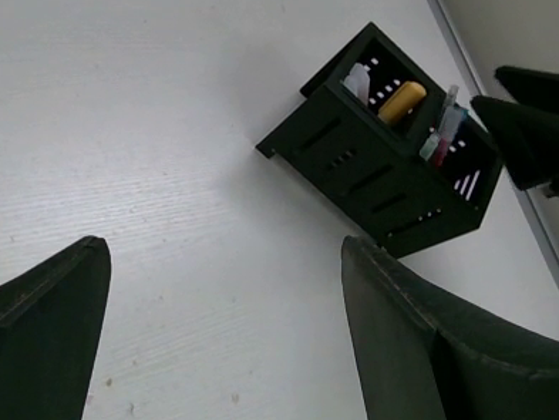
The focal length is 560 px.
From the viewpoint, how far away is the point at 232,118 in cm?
56.4

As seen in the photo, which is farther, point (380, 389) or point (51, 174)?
point (51, 174)

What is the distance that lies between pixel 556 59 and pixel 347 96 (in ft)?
1.403

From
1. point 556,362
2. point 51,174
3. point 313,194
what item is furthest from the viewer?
point 313,194

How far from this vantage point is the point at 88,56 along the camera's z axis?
50.8 centimetres

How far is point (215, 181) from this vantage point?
1.740ft

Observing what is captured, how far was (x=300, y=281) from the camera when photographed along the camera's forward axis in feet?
1.777

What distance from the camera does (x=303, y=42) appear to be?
25.56 inches

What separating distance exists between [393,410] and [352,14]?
673 mm

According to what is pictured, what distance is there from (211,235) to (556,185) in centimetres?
28.5

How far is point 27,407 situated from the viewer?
0.304ft

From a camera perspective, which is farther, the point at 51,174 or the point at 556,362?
the point at 51,174

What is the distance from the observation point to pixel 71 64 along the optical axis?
496mm

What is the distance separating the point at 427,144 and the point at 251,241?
0.184 metres

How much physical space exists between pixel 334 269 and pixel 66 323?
465mm

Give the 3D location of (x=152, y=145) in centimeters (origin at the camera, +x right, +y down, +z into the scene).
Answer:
(-11.8, -6.0, 51.1)

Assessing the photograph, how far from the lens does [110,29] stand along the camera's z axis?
52.8 cm

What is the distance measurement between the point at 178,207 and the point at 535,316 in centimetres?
45.8

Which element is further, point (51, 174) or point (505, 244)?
point (505, 244)

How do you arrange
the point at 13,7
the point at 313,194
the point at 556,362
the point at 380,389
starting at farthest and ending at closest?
1. the point at 313,194
2. the point at 13,7
3. the point at 380,389
4. the point at 556,362

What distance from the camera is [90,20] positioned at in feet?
1.706

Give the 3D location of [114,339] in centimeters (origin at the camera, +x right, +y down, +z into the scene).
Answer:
(-13.2, 10.3, 43.9)

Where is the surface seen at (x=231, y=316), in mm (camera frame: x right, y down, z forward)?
(-43, 94, 495)
